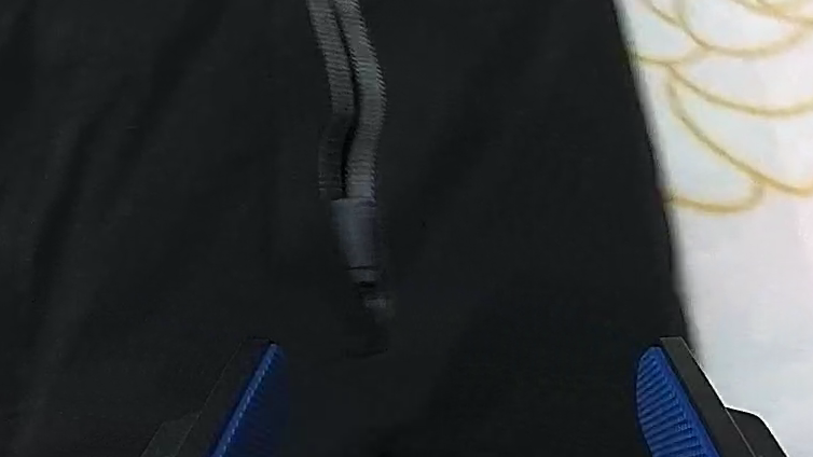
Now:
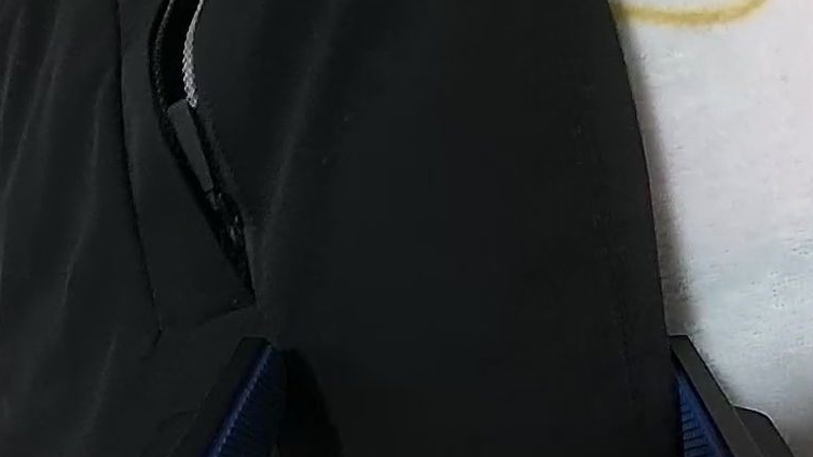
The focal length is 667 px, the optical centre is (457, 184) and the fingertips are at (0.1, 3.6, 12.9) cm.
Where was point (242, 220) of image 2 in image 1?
[391, 294]
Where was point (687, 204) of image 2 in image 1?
[700, 315]
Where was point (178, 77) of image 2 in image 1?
[342, 179]
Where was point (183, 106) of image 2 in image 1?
[355, 203]
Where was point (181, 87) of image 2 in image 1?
[345, 188]
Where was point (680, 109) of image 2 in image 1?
[700, 261]
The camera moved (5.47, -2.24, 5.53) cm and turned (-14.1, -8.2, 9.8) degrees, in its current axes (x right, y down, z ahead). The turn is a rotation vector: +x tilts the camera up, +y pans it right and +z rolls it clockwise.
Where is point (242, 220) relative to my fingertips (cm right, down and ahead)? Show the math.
Same point in image 1: (391, 294)
Lens distortion: small
Corrected for the turn = (391, 294) rotated by (14.1, 8.2, -9.8) degrees = (492, 131)
Parallax in x = 492 - 242 = 250 px
Pixels from centre = 492 - 457 = 35 px
Depth = (focal length * move right - pixels from centre * move ahead) / parallax = (667 * 5.47 - 35 * 5.53) / 250 = (3648.49 - 193.55) / 250 = 3454.94 / 250 = 13.8 cm
Right of the camera ~ -4.6 cm
Down from the camera ~ 0.8 cm
From the fingertips = (right, down, depth) - fingertips = (-4.6, 0.8, 13.8) - (0.1, 3.6, 12.9) = (-4.7, -2.8, 0.9) cm
Between the fingers? no
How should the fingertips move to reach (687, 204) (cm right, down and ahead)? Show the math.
Same point in image 1: (700, 315)
Lens distortion: too large to triangulate
Depth ~ 11.0 cm
Right of the camera ~ 4.0 cm
Down from the camera ~ 0.3 cm
From the fingertips = (right, down, depth) - fingertips = (4.0, 0.3, 11.0) - (0.1, 3.6, 12.9) = (3.9, -3.3, -1.9) cm
Between the fingers? no
